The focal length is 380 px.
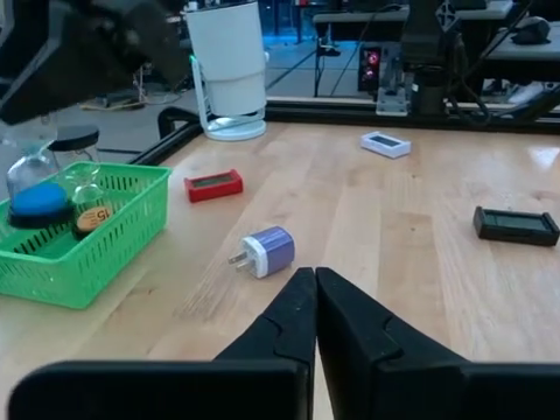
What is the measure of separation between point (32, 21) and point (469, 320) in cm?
36.1

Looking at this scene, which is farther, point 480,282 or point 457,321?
point 480,282

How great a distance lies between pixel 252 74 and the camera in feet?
1.84

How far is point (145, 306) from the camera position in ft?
0.92

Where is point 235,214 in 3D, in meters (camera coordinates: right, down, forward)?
(-0.047, 0.004, 0.395)

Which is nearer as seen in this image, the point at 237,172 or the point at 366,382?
the point at 366,382

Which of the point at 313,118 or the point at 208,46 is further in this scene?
the point at 313,118

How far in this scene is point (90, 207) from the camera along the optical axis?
35.4 centimetres

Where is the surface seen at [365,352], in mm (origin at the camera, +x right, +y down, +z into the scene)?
(14, 23, 61)

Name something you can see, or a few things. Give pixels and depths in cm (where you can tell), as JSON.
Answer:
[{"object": "hourglass", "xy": [32, 186], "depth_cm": 29.6}, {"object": "bin", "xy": [53, 252]}, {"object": "black lid", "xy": [75, 142], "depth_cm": 31.4}, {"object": "white cylinder", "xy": [226, 70], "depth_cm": 54.2}]

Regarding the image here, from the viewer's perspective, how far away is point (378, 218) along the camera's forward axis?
0.38 metres

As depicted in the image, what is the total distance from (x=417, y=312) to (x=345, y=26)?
918mm

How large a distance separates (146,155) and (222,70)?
16.6 cm

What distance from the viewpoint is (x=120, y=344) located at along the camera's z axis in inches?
9.81

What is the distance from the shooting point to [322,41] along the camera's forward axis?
3.527 ft

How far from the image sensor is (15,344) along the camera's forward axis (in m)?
0.25

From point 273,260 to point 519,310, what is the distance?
180mm

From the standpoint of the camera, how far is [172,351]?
0.24 m
